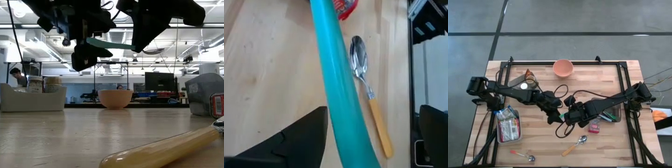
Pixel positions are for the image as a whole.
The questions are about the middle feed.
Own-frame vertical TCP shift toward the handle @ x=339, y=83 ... up
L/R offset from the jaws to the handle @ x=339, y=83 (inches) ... left by 0.7
